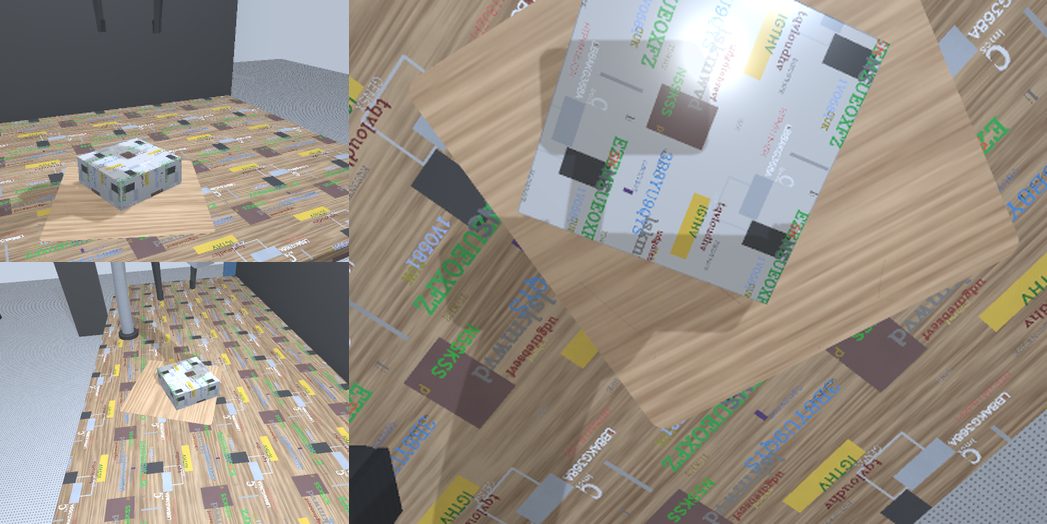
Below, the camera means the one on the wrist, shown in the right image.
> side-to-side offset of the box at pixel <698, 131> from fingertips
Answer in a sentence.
Taken left-right from the claw, the box at pixel <698, 131> is located 2.1 centimetres to the left.
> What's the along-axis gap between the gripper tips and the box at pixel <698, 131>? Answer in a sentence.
In the gripper's forward direction, the gap from the tips to the box at pixel <698, 131> measures 24.9 centimetres.
